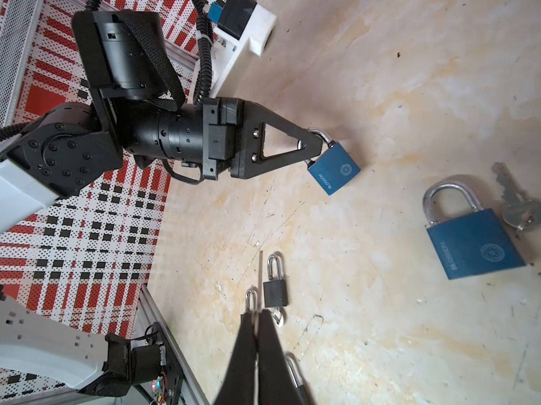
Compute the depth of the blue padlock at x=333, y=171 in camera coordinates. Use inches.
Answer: 9.0 inches.
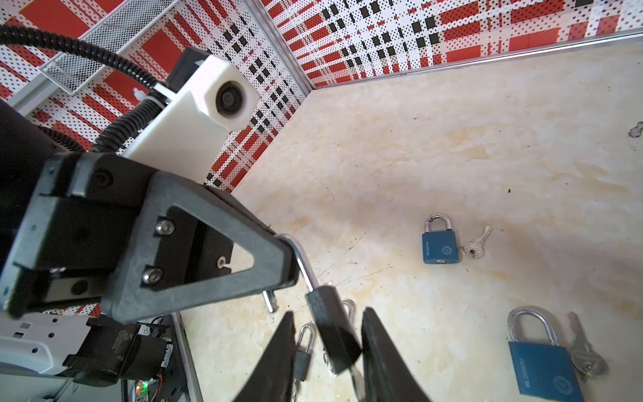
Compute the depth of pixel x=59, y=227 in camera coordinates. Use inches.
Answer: 3.5 inches.
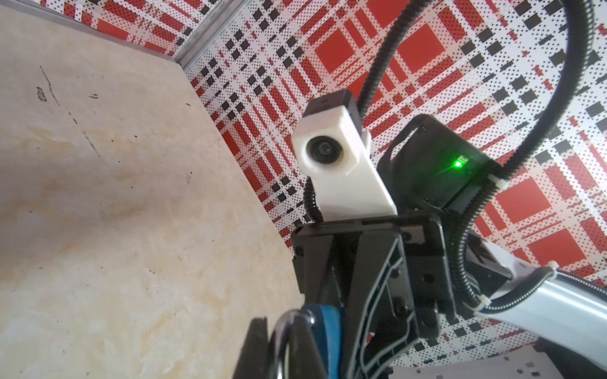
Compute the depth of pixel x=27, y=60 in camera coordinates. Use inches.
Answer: 13.0 inches.
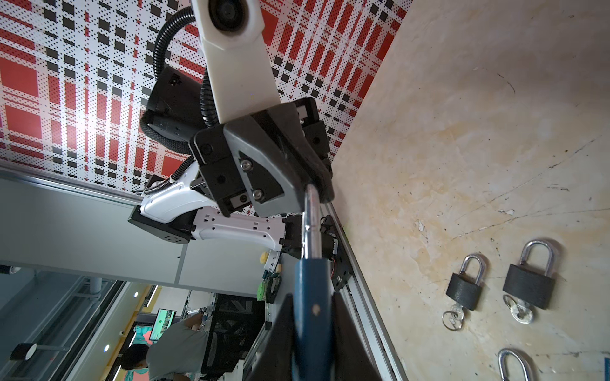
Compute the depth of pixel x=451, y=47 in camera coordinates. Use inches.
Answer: 15.5 inches.
